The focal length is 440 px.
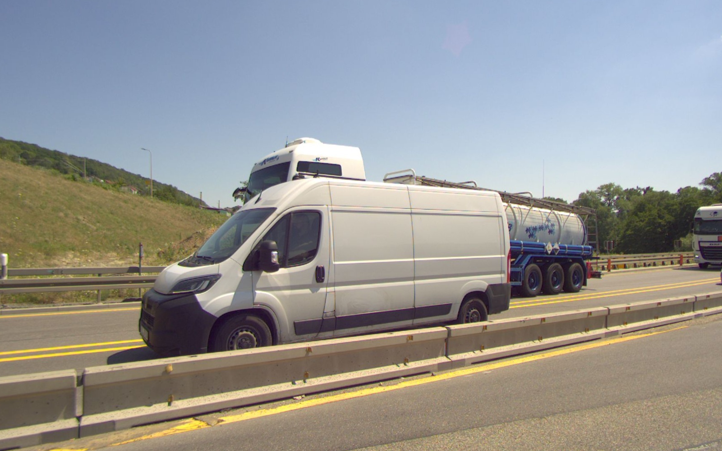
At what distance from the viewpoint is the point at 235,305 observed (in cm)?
522

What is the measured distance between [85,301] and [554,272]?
14.0m

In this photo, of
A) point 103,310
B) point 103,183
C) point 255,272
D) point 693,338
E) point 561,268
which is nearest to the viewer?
point 255,272

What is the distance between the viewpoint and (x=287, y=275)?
219 inches

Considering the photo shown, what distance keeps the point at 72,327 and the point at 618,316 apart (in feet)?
32.4

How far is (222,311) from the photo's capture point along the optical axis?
523 cm

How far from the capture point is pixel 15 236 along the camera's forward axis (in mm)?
19734

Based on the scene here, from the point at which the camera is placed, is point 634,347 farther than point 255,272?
Yes

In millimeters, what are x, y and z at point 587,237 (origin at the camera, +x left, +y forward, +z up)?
(-8532, 17021, -440)

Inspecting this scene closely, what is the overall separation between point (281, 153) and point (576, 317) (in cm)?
719

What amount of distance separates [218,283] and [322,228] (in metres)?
1.57

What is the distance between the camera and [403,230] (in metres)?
6.69

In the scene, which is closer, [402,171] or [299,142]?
[299,142]

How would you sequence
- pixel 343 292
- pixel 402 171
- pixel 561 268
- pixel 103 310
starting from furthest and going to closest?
pixel 561 268
pixel 402 171
pixel 103 310
pixel 343 292

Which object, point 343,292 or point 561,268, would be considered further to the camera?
point 561,268

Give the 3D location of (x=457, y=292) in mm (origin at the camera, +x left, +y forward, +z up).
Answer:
(-1585, 7296, -1066)

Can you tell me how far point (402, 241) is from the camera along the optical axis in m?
6.66

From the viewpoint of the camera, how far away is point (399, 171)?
12.9 meters

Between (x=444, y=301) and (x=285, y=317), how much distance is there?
2.84m

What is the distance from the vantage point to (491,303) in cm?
783

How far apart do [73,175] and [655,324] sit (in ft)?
171

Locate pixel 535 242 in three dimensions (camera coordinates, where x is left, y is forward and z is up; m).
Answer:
(-5.69, 14.64, -0.54)

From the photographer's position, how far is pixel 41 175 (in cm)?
3831
